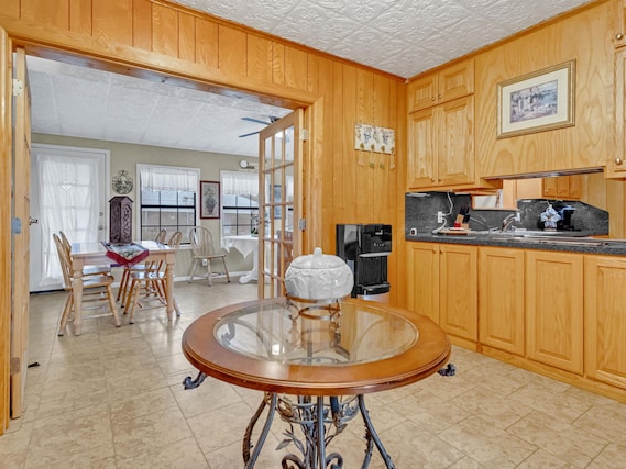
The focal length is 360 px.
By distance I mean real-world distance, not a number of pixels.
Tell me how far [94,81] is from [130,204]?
174 centimetres

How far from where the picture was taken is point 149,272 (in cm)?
410

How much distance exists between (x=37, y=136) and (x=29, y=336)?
10.7 feet

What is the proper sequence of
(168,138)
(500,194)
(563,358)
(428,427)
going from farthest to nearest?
(168,138) > (500,194) > (563,358) > (428,427)

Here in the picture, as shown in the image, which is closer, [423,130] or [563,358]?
[563,358]

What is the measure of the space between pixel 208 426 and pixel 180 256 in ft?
15.7

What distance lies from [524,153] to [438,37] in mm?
996

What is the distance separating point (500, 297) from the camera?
250 centimetres

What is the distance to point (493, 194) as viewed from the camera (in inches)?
139

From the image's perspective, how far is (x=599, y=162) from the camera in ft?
6.85

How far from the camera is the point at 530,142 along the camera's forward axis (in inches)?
95.1

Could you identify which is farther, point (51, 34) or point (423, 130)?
point (423, 130)

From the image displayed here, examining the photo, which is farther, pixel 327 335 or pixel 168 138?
pixel 168 138

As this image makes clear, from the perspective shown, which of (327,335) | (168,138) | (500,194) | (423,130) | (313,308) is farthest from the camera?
(168,138)

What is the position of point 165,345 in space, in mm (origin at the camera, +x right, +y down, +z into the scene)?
(-1207, 913, 3029)

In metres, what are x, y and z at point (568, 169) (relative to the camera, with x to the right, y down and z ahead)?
(1.61, -0.41, 2.23)

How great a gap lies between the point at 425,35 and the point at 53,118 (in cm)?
441

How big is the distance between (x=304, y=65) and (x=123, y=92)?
2071 millimetres

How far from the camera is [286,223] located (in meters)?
3.02

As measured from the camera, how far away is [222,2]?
214 centimetres

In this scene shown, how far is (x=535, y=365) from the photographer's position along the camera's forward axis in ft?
7.61

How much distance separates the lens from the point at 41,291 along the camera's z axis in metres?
5.27

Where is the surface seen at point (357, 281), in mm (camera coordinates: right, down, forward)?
(344, 368, 2809)
